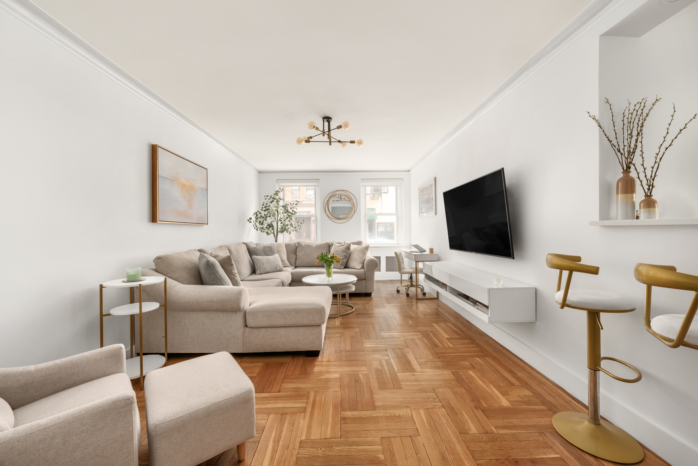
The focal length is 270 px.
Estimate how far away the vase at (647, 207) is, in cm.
153.7
